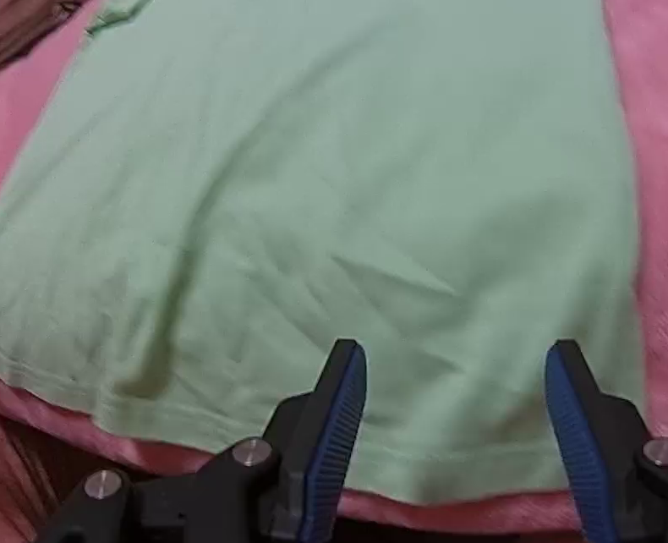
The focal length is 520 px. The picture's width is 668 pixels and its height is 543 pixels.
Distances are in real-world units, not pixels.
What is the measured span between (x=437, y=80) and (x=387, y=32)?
2.18 inches

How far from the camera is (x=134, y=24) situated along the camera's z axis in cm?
41.7

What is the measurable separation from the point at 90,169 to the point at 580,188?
0.283m

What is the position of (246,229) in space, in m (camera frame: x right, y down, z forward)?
(-0.038, -0.017, 0.220)

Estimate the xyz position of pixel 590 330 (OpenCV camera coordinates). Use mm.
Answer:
(77, 19, 145)

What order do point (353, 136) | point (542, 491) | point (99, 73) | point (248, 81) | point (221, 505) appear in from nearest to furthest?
point (221, 505) → point (542, 491) → point (353, 136) → point (248, 81) → point (99, 73)

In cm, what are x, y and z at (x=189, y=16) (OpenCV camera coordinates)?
(-12.5, -19.6, 37.1)

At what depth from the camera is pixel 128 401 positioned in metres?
0.226

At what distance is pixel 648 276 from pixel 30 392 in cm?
33.0

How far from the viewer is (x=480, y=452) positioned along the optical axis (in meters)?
0.158

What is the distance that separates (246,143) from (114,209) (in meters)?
0.088

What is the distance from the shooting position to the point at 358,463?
182 mm

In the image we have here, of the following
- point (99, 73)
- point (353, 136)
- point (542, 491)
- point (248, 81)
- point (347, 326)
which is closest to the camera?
point (542, 491)

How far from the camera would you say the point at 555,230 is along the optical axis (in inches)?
6.27

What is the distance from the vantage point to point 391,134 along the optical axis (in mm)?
211

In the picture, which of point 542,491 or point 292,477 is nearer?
point 292,477

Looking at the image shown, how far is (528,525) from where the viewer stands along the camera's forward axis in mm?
156

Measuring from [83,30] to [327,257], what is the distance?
0.507 meters

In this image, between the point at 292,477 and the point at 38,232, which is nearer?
the point at 292,477

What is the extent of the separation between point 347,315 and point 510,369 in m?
0.061

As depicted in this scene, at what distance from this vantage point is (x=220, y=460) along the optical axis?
3.17 inches

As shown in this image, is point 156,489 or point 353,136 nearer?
point 156,489

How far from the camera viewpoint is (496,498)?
160 mm
